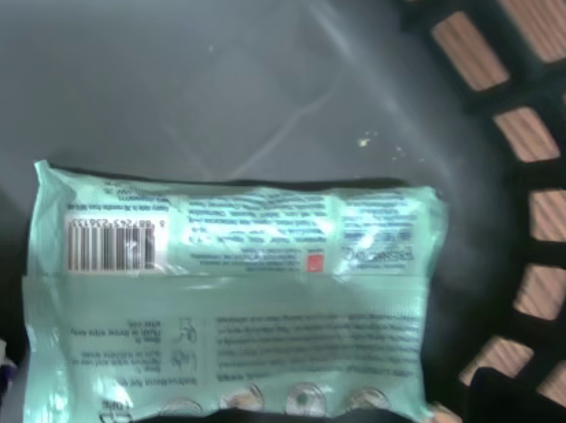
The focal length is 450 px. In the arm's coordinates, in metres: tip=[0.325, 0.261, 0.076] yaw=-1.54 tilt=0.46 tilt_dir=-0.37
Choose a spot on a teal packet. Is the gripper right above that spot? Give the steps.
Teal packet: pixel (259, 315)
Spot straight below the gripper: (191, 334)
Error right in the image ≈ 0.023 m
Error up in the image ≈ 0.005 m
Image right, in the arm's axes = (cos(yaw), sin(yaw)) = (cos(-1.54), sin(-1.54)) = (0.031, -1.000)
Image up, in the arm's axes = (-sin(yaw), cos(yaw)) = (1.000, 0.031)
Move = error right * image right + error up * image up = 0.023 * (0.031, -1.000) + 0.005 * (1.000, 0.031) = (0.006, -0.023) m
Goal = tip + move = (0.325, 0.261) + (0.006, -0.023) = (0.331, 0.238) m
Distance to move = sqrt(0.006^2 + (-0.023)^2) = 0.024 m
Lined up (within 0.02 m)? 0.024 >= 0.02, so no
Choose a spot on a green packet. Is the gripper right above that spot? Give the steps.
Green packet: pixel (278, 341)
Spot straight below the gripper: (191, 334)
Error right in the image ≈ 0.029 m
Error up in the image ≈ -0.004 m
Image right, in the arm's axes = (cos(yaw), sin(yaw)) = (cos(-1.54), sin(-1.54)) = (0.031, -1.000)
Image up, in the arm's axes = (-sin(yaw), cos(yaw)) = (1.000, 0.031)
Move = error right * image right + error up * image up = 0.029 * (0.031, -1.000) + (-0.004) * (1.000, 0.031) = (-0.003, -0.029) m
Goal = tip + move = (0.325, 0.261) + (-0.003, -0.029) = (0.322, 0.232) m
Distance to move = sqrt((-0.003)^2 + (-0.029)^2) = 0.029 m
Lined up (within 0.02 m)? 0.029 >= 0.02, so no
